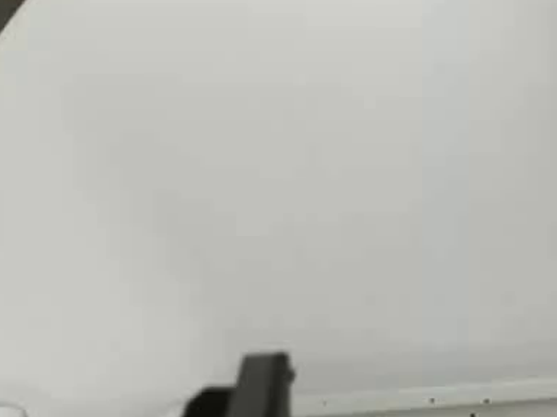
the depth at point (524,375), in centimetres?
Around 50.8 centimetres

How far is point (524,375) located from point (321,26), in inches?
Around 7.6 inches

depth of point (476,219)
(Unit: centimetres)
Around 50.0 centimetres

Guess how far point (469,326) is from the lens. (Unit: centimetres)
Around 51.0 centimetres

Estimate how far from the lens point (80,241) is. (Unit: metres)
Around 0.533 metres

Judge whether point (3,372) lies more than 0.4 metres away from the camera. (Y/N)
Y

